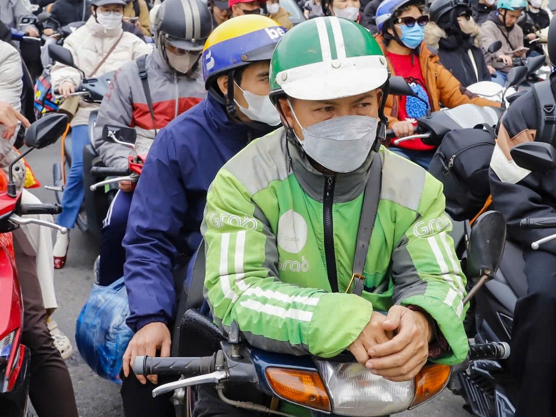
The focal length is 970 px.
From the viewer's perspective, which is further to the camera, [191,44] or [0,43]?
[191,44]

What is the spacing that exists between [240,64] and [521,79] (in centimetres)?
355

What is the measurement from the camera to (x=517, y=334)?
354 centimetres

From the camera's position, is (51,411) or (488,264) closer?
(488,264)

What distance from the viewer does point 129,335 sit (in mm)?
3800

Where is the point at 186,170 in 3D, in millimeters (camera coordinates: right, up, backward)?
(-313, 130, -3359)

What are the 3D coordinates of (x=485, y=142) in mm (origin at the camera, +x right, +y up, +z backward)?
(1007, 321, -4646)

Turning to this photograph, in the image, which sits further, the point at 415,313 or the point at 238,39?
the point at 238,39

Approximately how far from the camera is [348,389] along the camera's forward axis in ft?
7.22

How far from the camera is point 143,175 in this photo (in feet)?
11.1

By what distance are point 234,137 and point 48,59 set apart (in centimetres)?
606

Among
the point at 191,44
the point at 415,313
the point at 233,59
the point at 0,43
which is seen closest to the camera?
the point at 415,313

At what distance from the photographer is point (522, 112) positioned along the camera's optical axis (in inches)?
155

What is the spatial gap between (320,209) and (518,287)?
1527mm

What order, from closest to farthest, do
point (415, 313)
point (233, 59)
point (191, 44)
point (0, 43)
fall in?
1. point (415, 313)
2. point (233, 59)
3. point (0, 43)
4. point (191, 44)

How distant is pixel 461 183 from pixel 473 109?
0.96 metres

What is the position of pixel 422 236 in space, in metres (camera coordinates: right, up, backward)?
(0.37, -0.07, -2.49)

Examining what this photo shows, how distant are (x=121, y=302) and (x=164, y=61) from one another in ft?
6.42

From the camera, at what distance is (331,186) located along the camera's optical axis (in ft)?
8.26

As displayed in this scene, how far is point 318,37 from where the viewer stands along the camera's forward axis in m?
2.37

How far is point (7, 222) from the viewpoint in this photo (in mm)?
3489

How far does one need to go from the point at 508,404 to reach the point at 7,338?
1.90m

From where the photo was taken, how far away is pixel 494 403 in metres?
3.96
